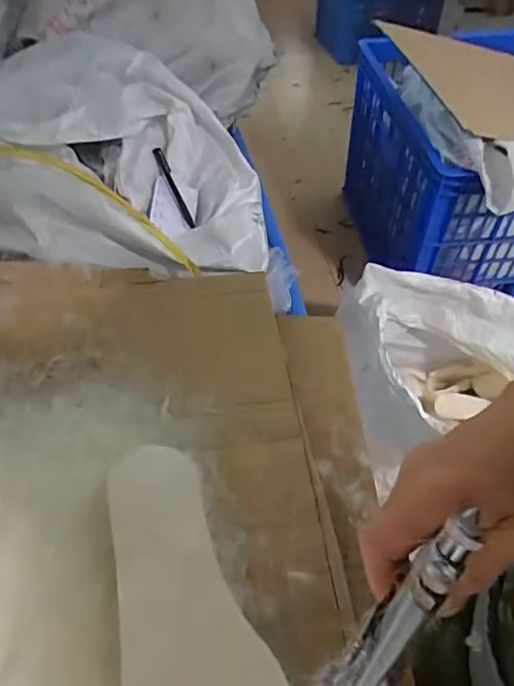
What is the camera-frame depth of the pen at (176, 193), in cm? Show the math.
Edge pixels: (155, 148), (191, 228)
Physical span across the line of sight ≈ 13.0 cm
Span in pixels = √((191 − 155)² + (228 − 148)²) = 88 px
Focal length ≈ 540 px
Depth = focal length × physical span ÷ span in pixels = 540 × 13.0 ÷ 88 = 79.8 cm
